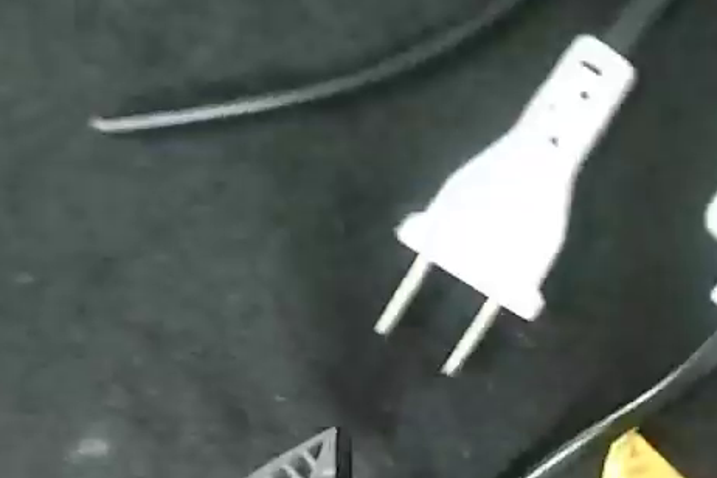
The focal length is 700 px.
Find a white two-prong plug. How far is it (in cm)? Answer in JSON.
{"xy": [492, 227], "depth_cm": 10.4}
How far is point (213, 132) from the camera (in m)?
0.12
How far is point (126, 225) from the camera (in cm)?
12.2
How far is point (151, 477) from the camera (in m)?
0.14
